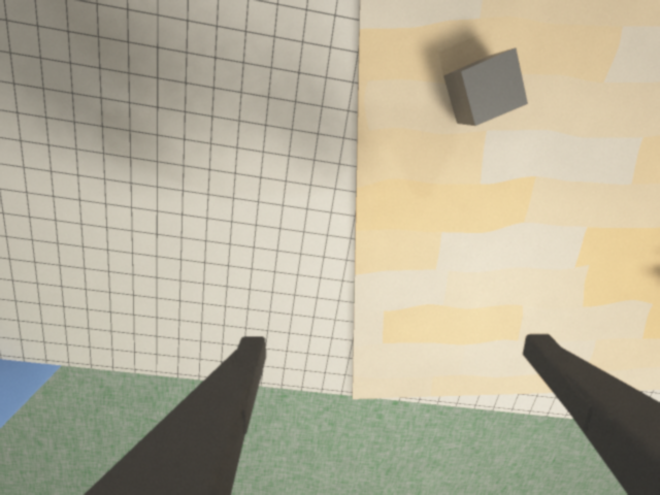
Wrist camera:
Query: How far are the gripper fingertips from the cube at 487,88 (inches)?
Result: 5 inches
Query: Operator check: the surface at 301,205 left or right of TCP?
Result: left
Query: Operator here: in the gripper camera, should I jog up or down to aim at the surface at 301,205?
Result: up
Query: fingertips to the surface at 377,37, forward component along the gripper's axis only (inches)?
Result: 4 inches
